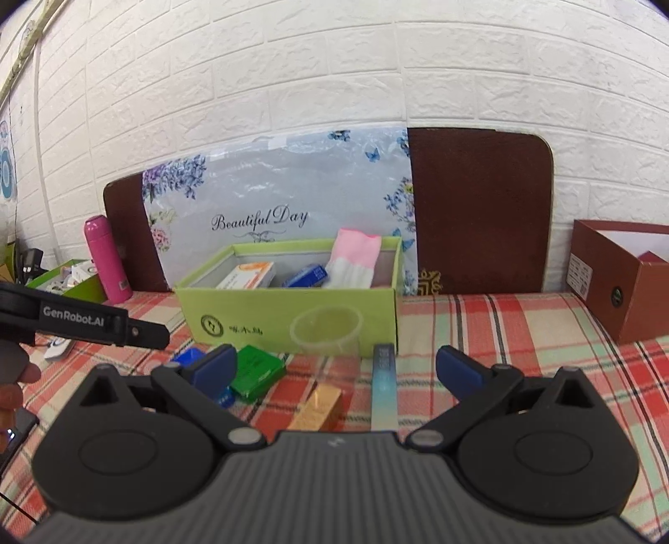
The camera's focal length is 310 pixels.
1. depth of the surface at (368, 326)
approximately 0.319 m
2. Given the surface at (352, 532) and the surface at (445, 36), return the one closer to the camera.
the surface at (352, 532)
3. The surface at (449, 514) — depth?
approximately 0.036 m
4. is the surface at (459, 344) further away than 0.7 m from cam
no
